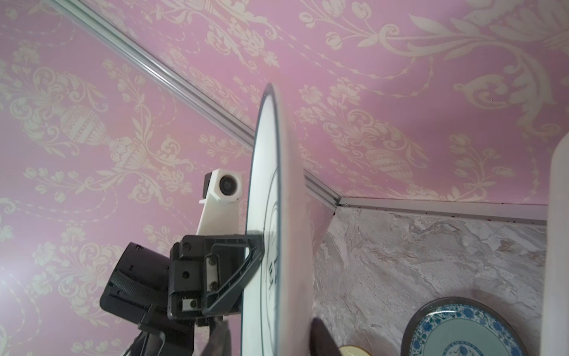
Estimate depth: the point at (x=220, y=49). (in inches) I'd say 18.4 in.
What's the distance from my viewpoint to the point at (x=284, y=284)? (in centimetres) Approximately 7.2 cm.
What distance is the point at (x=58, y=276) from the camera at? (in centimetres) It's roughly 56.4 cm from the lens.
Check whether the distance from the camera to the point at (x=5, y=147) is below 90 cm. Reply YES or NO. YES.
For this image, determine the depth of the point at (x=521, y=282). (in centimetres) Roughly 34.3 cm.
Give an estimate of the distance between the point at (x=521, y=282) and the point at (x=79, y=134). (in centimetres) About 84.9 cm apart.
